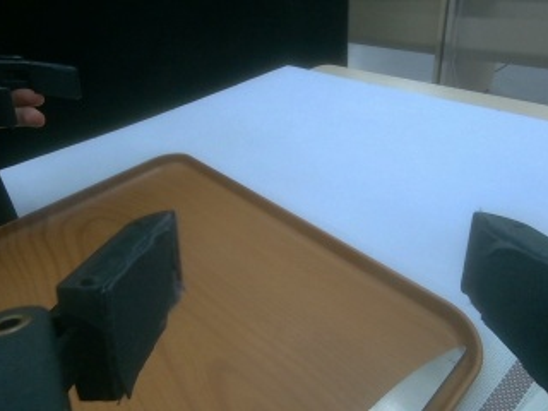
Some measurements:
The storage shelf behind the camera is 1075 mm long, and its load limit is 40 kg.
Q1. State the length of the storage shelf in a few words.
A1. 1075 mm

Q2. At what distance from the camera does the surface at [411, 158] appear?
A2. It's about 38.9 cm away.

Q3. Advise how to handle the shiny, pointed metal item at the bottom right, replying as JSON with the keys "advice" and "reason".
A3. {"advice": "Grip it gently by its flat sides and keep clear of the edge and tip", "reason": "It looks like a blade and may be sharp"}

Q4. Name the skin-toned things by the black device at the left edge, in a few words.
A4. A person's fingers

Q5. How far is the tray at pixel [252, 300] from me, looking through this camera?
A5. The tray at pixel [252, 300] sits about 26.2 cm away.

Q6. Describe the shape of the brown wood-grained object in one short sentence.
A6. It looks rectangular with rounded corners and a raised rim.

